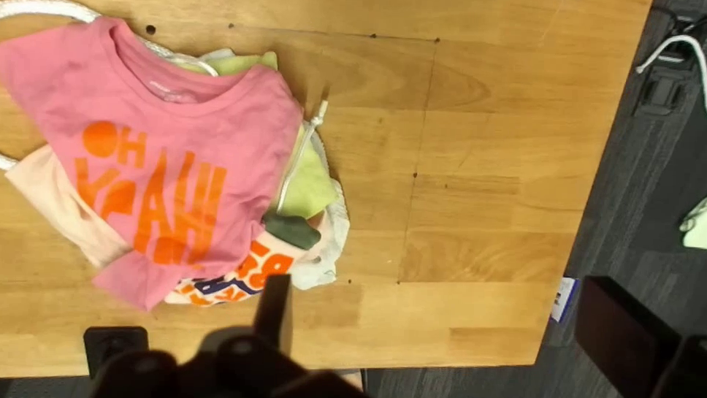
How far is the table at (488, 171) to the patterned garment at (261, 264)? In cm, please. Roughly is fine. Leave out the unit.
29
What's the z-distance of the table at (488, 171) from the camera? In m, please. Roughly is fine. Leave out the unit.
0.65
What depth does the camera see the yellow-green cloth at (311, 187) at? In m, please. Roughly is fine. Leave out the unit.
0.54
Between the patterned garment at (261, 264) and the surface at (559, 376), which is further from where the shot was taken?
surface at (559, 376)
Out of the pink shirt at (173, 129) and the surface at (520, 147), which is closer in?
pink shirt at (173, 129)
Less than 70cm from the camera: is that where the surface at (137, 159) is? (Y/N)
Y.
